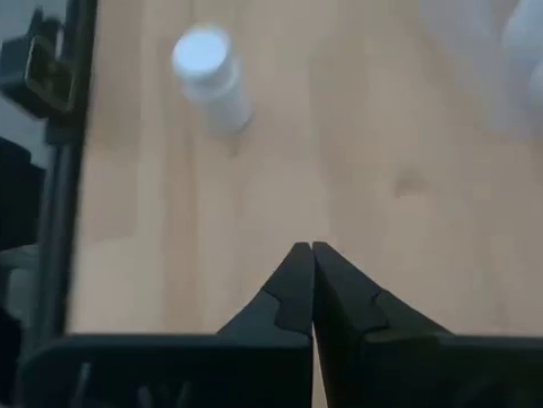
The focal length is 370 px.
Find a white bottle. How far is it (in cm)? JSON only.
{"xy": [207, 67], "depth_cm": 22.6}
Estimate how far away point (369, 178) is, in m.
0.262
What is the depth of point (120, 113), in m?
0.313
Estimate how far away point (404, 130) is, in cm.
27.1
